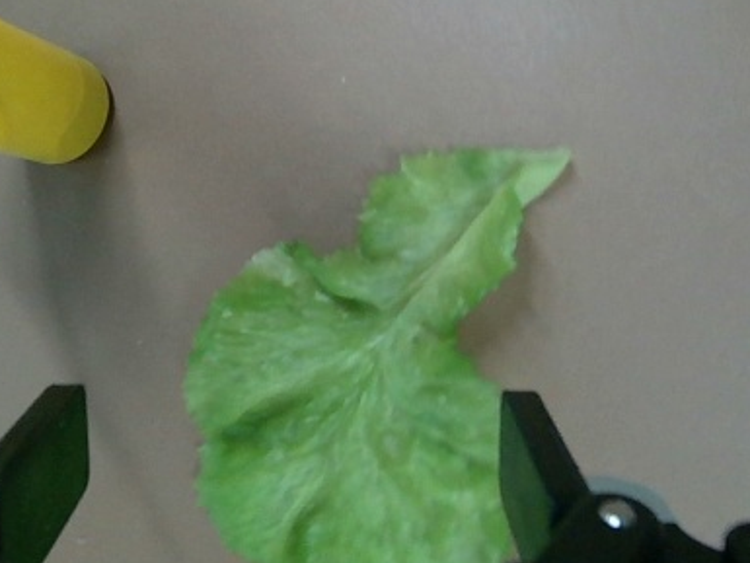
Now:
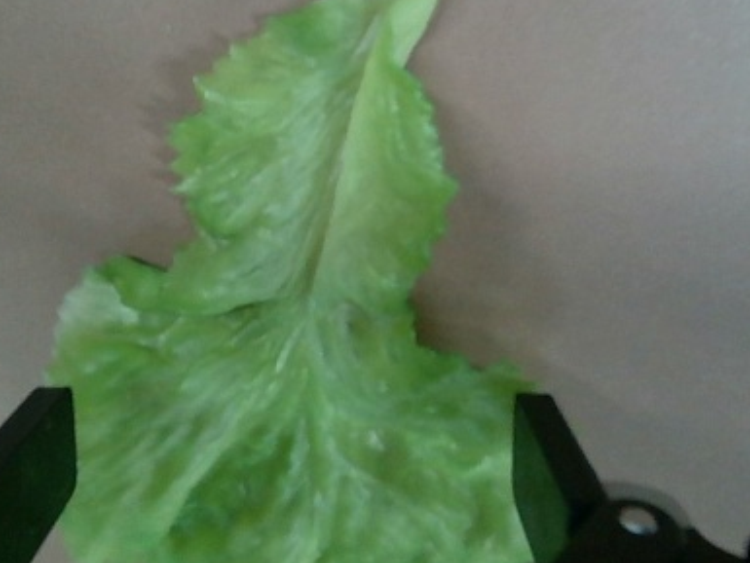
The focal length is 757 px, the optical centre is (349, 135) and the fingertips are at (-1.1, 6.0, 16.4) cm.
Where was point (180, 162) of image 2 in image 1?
[367, 201]
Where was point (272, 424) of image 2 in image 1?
[334, 389]
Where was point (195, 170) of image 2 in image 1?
[373, 209]
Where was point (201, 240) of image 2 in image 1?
[355, 253]
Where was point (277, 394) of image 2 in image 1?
[349, 368]
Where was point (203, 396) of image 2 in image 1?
[307, 341]
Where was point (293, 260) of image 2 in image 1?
[401, 288]
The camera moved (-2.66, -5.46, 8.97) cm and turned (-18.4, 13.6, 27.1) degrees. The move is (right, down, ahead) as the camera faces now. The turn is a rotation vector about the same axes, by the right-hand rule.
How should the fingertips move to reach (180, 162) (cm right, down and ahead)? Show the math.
In image 1: (367, 201)
Lens distortion: small
Corrected for the turn = (367, 201) rotated by (18.4, -13.6, -27.1) degrees = (159, -11)
Parallax in y = -11 - 162 = -173 px
Pixels from centre = -11 - 135 = -146 px
Depth = (focal length * move down - pixels from centre * move ahead) / parallax = (757 * (-5.46) - (-146) * 8.97) / (-173) = (-4133.22 - (-1309.62)) / (-173) = -2823.6 / (-173) = 16.3 cm
Right of the camera = (x - centre x) * depth / focal length = (180 - 349) * 16.3 / 757 = -3.6 cm
Down from the camera = (y - centre y) * depth / focal length = (162 - 135) * 16.3 / 757 = 0.6 cm
Offset = (right, down, depth) - fingertips = (-3.6, 0.6, 16.3) - (-1.1, 6.0, 16.4) = (-2.5, -5.4, -0.1) cm
Would the fingertips close on that exact spot? no
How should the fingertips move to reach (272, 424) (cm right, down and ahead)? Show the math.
In image 1: (334, 389)
Lens distortion: small
Corrected for the turn = (334, 389) rotated by (18.4, -13.6, -27.1) degrees = (220, 168)
Parallax in y = 168 - 424 = -256 px
Pixels from centre = 168 - 135 = 33 px
Depth = (focal length * move down - pixels from centre * move ahead) / parallax = (757 * (-5.46) - 33 * 8.97) / (-256) = (-4133.22 - 296.01) / (-256) = -4429.23 / (-256) = 17.3 cm
Right of the camera = (x - centre x) * depth / focal length = (272 - 349) * 17.3 / 757 = -1.8 cm
Down from the camera = (y - centre y) * depth / focal length = (424 - 135) * 17.3 / 757 = 6.6 cm
Offset = (right, down, depth) - fingertips = (-1.8, 6.6, 17.3) - (-1.1, 6.0, 16.4) = (-0.7, 0.6, 0.9) cm
Would the fingertips close on that exact spot? maybe
